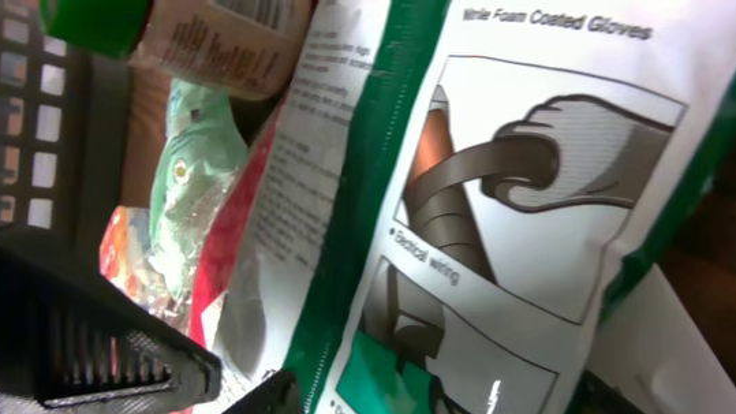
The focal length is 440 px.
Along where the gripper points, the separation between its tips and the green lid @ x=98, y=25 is 9.3 cm.
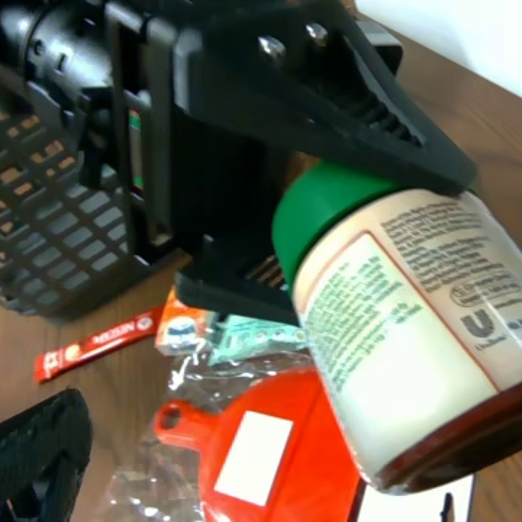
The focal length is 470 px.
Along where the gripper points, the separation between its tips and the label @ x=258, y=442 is 19.1 cm.
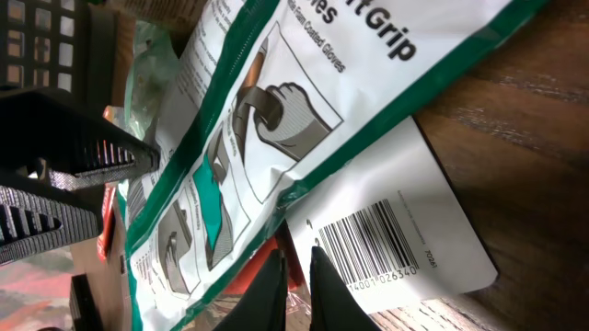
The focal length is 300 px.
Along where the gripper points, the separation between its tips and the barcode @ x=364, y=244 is 1.9 cm.
